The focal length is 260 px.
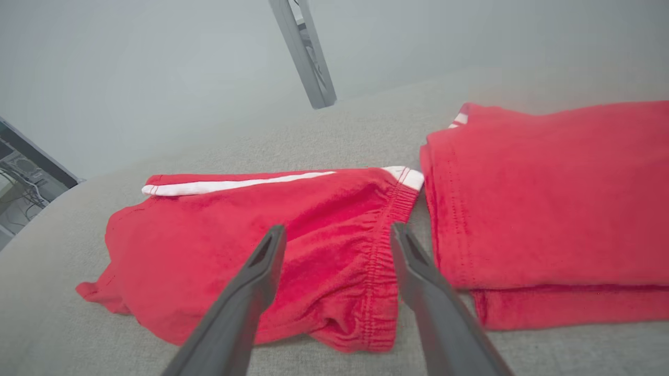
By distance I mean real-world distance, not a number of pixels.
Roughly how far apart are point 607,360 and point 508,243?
6.4cm

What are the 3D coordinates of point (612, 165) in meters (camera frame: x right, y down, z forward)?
(0.159, -0.012, 0.137)

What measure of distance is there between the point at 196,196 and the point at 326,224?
0.152 metres

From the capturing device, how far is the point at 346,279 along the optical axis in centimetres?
14.4

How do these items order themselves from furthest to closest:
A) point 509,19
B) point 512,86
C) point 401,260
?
point 509,19 > point 512,86 > point 401,260

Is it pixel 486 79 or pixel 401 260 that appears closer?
pixel 401 260

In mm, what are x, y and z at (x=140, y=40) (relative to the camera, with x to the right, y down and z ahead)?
(-426, -324, 554)

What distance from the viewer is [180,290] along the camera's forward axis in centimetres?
18.4

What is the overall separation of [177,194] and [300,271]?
0.629 ft

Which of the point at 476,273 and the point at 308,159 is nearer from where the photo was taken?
the point at 476,273

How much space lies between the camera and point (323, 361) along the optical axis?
0.144m

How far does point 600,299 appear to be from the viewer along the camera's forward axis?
0.408 ft

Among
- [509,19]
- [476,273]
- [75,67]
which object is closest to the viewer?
[476,273]

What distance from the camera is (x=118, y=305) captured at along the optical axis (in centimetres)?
21.7

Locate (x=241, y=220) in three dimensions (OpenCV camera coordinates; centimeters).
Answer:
(-7.5, 2.8, 21.4)

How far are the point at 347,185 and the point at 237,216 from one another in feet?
0.329

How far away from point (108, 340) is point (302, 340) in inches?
7.13

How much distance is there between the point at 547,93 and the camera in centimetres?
23.5

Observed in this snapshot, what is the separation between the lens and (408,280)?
0.081 m

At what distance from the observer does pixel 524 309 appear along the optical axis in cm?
13.3

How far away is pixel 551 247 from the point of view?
0.430 ft

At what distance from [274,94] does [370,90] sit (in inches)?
9.45

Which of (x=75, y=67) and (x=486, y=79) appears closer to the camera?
(x=486, y=79)
